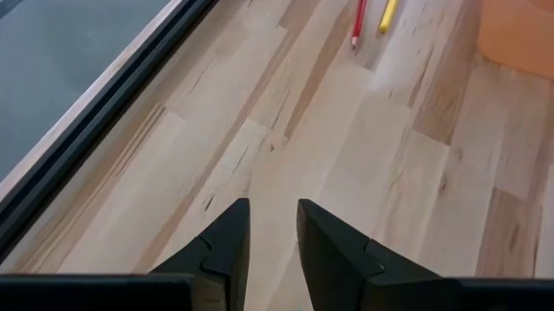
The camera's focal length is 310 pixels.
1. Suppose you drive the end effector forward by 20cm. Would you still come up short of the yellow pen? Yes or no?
Yes
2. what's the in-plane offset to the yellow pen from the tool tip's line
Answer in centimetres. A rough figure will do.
13cm to the right / 8cm up
